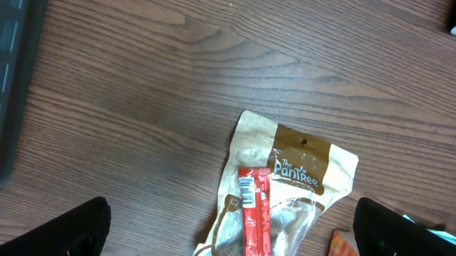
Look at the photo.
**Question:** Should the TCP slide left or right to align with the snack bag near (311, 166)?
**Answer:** Right.

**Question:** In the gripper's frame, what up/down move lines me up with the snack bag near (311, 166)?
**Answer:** Down by 7.8 cm.

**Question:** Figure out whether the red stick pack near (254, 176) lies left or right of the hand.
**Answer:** Right.

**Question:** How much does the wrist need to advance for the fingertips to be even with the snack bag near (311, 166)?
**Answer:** 14.2 cm.

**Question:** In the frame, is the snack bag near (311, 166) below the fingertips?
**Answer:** No.

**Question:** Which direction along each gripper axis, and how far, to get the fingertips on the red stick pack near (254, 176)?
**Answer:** Right by 2.7 cm, down by 8.0 cm and forward by 12.6 cm.

